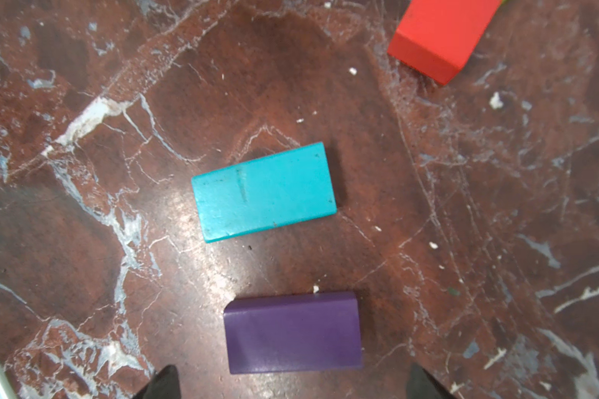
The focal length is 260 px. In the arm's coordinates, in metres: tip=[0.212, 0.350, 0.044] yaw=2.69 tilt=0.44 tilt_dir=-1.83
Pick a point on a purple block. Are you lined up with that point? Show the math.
Purple block: pixel (291, 333)
Where the gripper would land: (297, 349)
Error right in the picture ≈ -0.002 m
Error up in the picture ≈ 0.007 m
Picture right, in the arm's axes = (cos(yaw), sin(yaw)) = (cos(2.69), sin(2.69)) = (-0.900, 0.436)
Picture up, in the arm's axes = (-sin(yaw), cos(yaw)) = (-0.436, -0.900)
Move = error right * picture right + error up * picture up = -0.002 * (-0.900, 0.436) + 0.007 * (-0.436, -0.900) = (-0.001, -0.007) m
New position = tip + move = (0.212, 0.350) + (-0.001, -0.007) = (0.211, 0.343) m
Distance to move = sqrt((-0.001)^2 + (-0.007)^2) = 0.007 m
Lined up (within 0.02 m)? 0.007 < 0.02, so yes
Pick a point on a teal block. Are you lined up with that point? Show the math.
Teal block: pixel (264, 191)
Where the gripper would land: (297, 349)
Error right in the picture ≈ -0.014 m
Error up in the picture ≈ 0.065 m
Picture right, in the arm's axes = (cos(yaw), sin(yaw)) = (cos(2.69), sin(2.69)) = (-0.900, 0.436)
Picture up, in the arm's axes = (-sin(yaw), cos(yaw)) = (-0.436, -0.900)
Move = error right * picture right + error up * picture up = -0.014 * (-0.900, 0.436) + 0.065 * (-0.436, -0.900) = (-0.016, -0.065) m
New position = tip + move = (0.212, 0.350) + (-0.016, -0.065) = (0.196, 0.285) m
Distance to move = sqrt((-0.016)^2 + (-0.065)^2) = 0.067 m
Lined up (within 0.02 m)? 0.067 >= 0.02, so no
